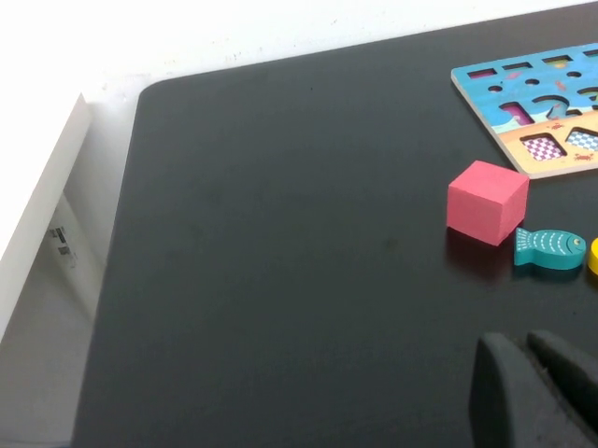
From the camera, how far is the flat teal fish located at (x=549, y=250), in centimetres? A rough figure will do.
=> about 30 centimetres
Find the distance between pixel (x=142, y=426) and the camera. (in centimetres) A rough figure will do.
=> about 26 centimetres
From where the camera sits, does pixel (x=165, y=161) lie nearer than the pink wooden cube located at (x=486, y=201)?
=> no
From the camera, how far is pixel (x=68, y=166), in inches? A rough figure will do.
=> about 20 inches
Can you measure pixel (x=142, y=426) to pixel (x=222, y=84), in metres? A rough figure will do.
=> about 0.36 metres
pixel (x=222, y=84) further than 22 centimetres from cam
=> yes
